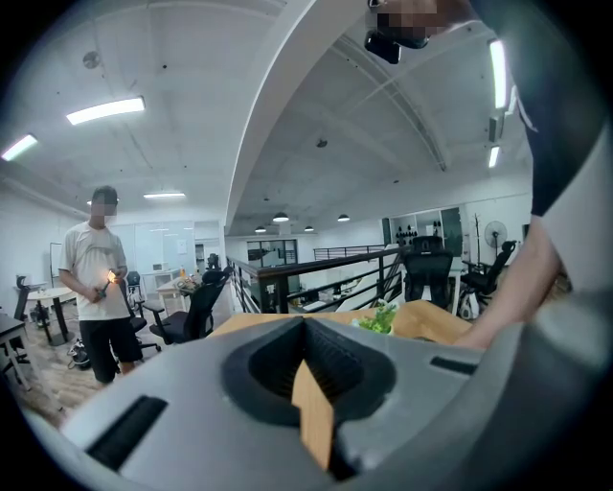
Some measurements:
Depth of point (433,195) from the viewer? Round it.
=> Point (433,195) sits 435 centimetres from the camera.
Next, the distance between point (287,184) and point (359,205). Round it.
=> The segment joining point (287,184) and point (359,205) has a length of 331 centimetres.
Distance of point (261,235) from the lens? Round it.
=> The depth at point (261,235) is 646 centimetres.
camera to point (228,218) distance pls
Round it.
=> The range from the camera to point (228,218) is 370 centimetres.
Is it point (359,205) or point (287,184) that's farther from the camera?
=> Comparing point (359,205) with point (287,184), the object at greater depth is point (359,205).
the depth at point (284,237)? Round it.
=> The camera is separated from point (284,237) by 686 centimetres.
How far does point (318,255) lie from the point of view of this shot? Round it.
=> The estimated depth of point (318,255) from the camera is 700 centimetres.
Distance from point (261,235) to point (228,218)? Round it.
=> The direct distance between point (228,218) and point (261,235) works out to 278 centimetres.
